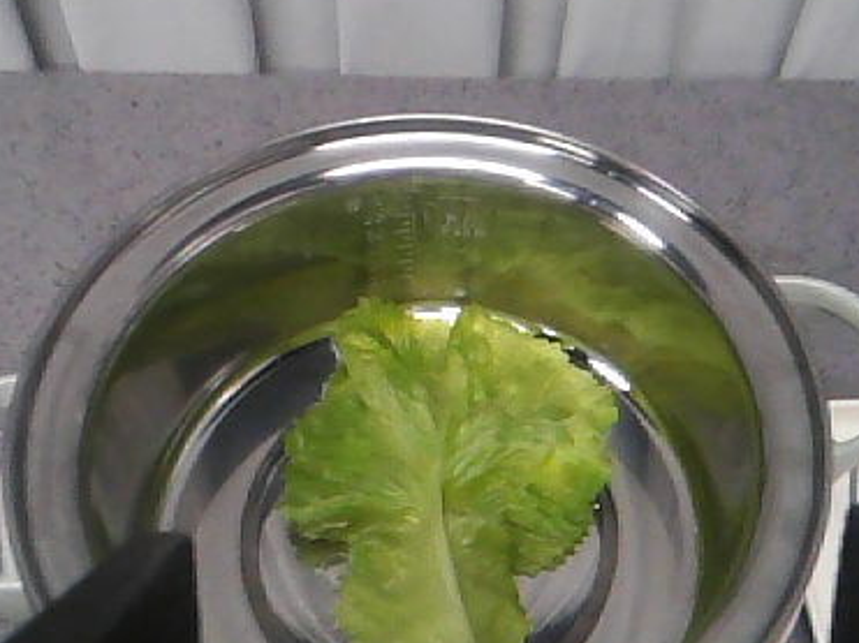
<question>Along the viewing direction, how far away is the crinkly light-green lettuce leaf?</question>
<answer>386 mm</answer>
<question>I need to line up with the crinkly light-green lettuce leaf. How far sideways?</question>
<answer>Left 17 mm</answer>
